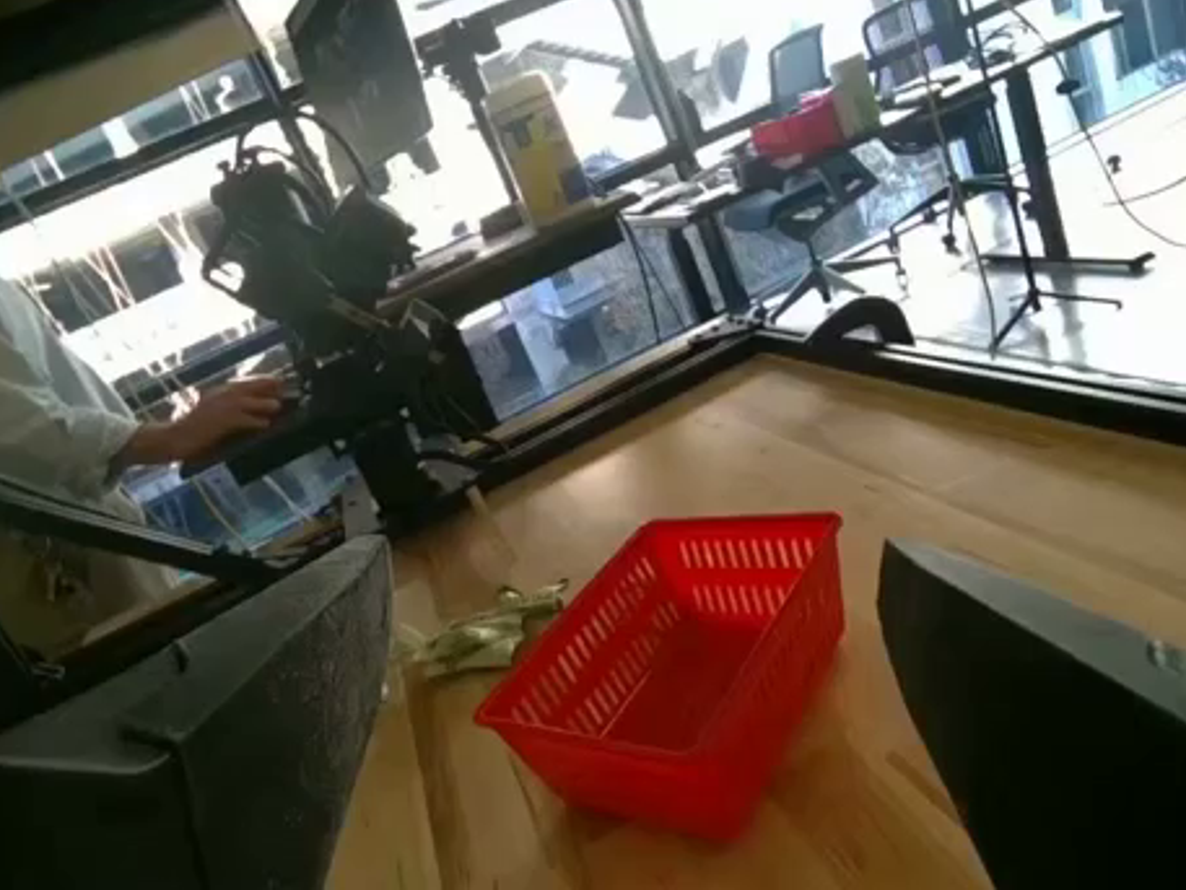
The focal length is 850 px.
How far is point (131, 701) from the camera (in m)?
0.064
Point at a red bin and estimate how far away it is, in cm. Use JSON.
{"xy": [683, 655], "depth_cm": 41.7}
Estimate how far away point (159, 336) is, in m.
2.943
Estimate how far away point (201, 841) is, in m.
0.062
